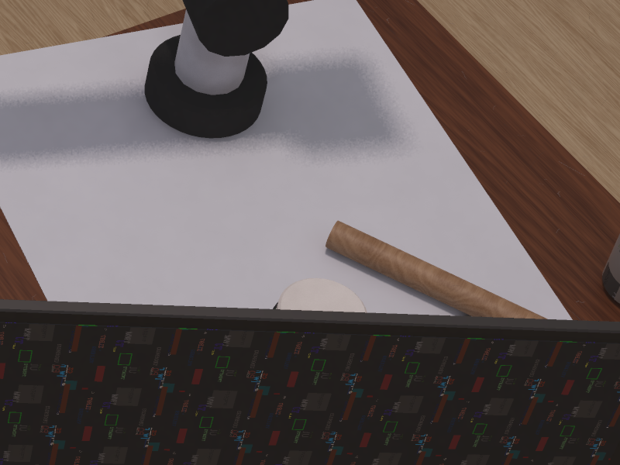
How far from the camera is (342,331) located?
1.138 m

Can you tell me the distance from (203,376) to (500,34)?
220.0 centimetres

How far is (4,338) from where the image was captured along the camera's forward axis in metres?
1.108

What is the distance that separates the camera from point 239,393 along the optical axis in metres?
1.165

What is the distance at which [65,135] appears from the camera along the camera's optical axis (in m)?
1.897

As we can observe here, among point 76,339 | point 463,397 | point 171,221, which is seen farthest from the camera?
point 171,221

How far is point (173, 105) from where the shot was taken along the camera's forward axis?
190.6 cm

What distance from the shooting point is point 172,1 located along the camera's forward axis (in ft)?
10.485

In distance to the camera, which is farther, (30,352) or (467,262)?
(467,262)

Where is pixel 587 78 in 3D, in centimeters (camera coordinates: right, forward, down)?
(40.7, 326.6, -22.6)

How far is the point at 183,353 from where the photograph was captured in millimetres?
1135

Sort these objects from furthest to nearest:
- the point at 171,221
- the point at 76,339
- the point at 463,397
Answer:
the point at 171,221 → the point at 463,397 → the point at 76,339

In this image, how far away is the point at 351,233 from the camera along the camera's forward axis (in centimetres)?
185.1

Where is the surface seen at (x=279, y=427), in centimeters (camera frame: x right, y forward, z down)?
(-1.6, 119.2, 10.4)

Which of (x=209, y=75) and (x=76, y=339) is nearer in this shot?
(x=76, y=339)

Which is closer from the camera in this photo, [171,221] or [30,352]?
[30,352]

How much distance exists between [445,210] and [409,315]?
2.585 feet

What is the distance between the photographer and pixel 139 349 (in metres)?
1.128

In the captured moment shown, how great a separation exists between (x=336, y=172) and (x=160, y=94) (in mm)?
167

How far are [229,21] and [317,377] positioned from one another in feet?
2.365

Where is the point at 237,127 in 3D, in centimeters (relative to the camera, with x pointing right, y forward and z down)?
(-6.3, 192.8, -9.1)

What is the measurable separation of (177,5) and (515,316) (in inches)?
57.72

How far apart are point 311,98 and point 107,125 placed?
0.193 meters
